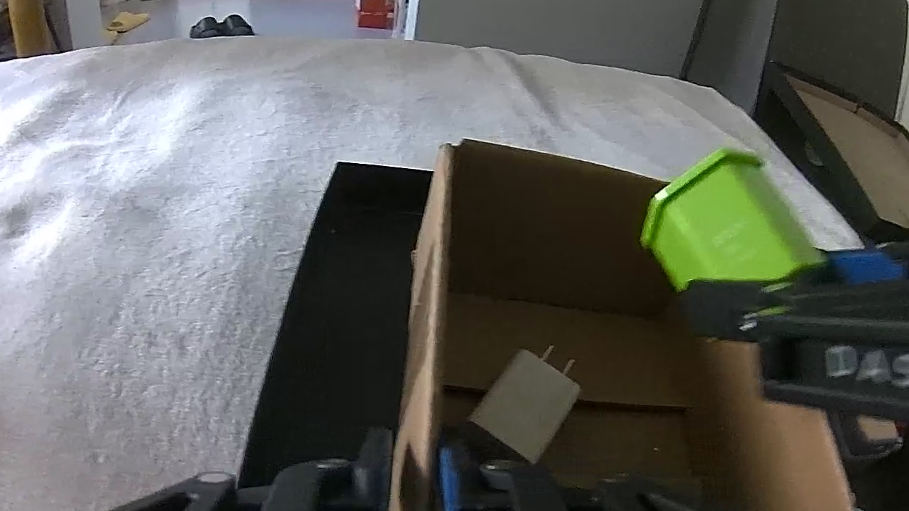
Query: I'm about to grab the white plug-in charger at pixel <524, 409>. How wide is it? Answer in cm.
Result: I'd estimate 3.3cm.
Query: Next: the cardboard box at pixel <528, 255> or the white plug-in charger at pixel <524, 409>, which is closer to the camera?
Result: Looks like the white plug-in charger.
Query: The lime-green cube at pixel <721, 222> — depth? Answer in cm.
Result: 14.0cm or so.
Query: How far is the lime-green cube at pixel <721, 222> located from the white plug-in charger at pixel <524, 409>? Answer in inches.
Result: Best guess: 4.5in.
